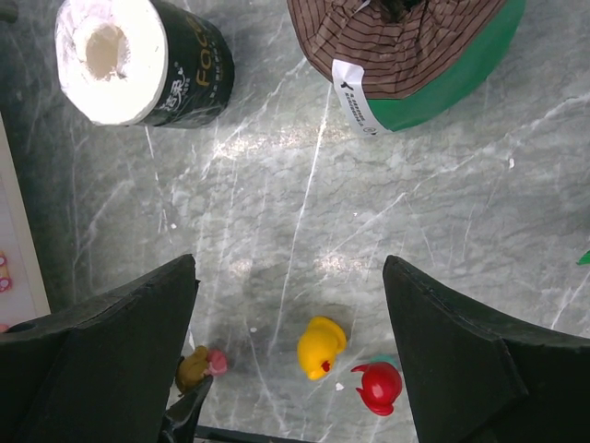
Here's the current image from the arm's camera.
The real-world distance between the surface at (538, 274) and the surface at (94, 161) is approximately 464 millimeters.
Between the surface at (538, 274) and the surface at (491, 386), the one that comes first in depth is the surface at (491, 386).
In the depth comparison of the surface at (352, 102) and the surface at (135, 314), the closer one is the surface at (135, 314).
